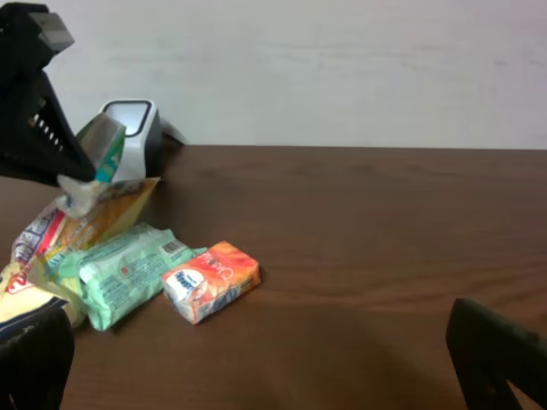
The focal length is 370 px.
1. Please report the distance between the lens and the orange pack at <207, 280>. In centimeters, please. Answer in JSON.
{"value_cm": 29.9}
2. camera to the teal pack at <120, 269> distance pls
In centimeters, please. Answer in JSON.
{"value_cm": 30.7}
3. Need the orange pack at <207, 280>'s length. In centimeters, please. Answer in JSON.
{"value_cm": 7.5}
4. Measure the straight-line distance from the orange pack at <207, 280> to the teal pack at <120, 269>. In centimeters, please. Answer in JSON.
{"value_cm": 7.5}
